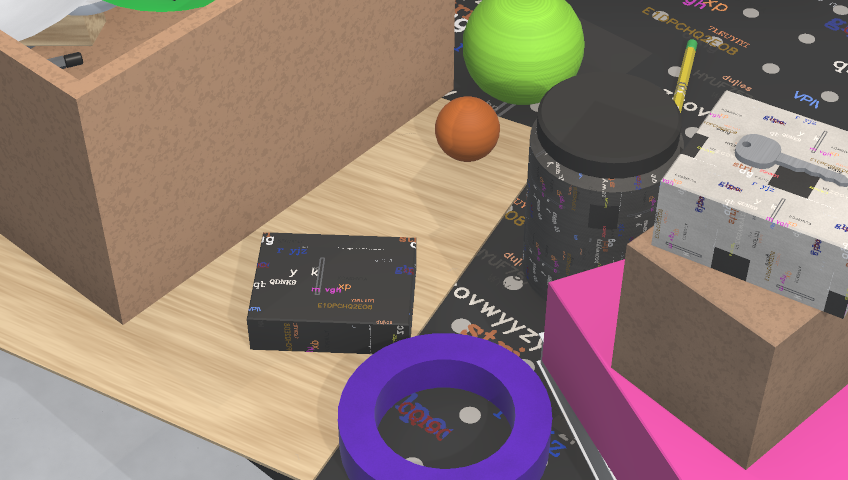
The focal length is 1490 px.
From the camera, how far is the box at (332,293)? Write numbers in words.
Eight hundred sixty-four millimetres.
From the camera, how far is the key at (772,155)? Write numbers in words.
Six hundred sixty-one millimetres.
From the camera, how far is the jar at (594,172)? Write numbers in words.
Eight hundred eleven millimetres.
From the camera, how far is the ball at (467,129)? Write numbers in words.
Nine hundred fifty-nine millimetres.
